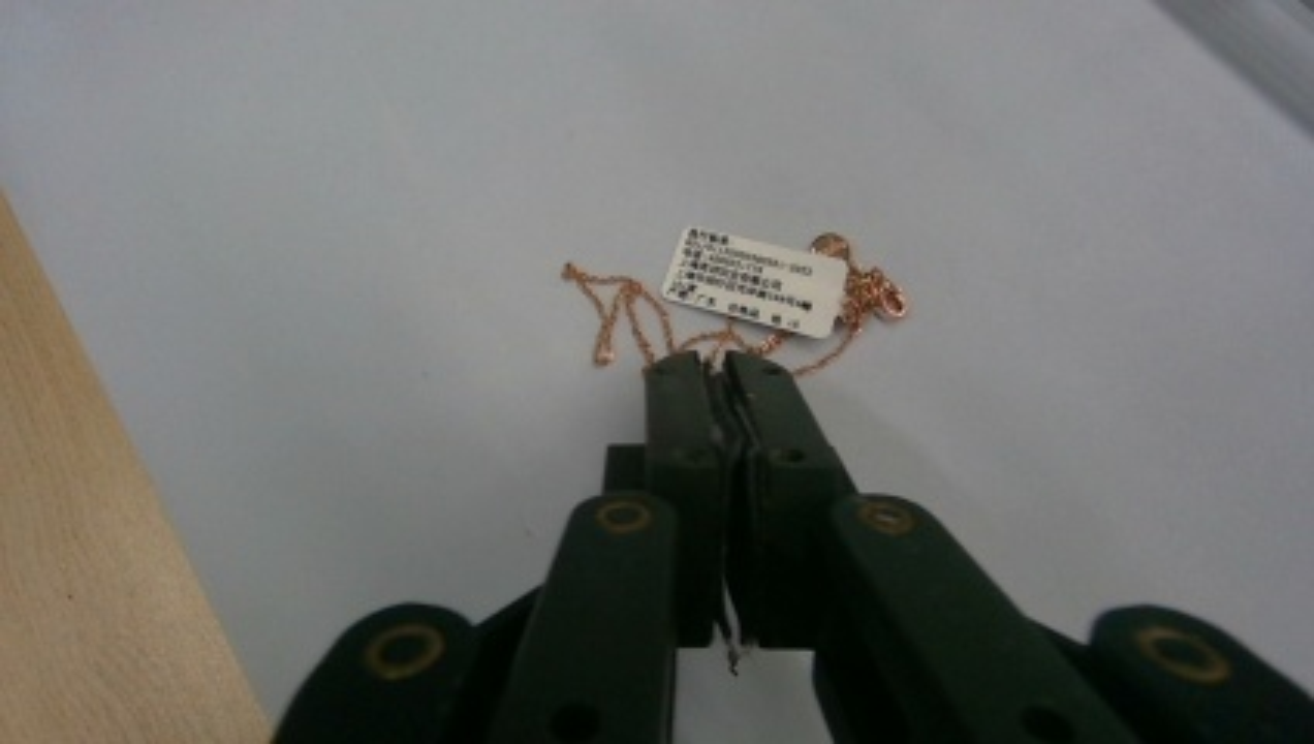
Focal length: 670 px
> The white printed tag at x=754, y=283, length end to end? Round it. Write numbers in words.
three centimetres
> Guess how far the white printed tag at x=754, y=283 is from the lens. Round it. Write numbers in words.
twelve centimetres
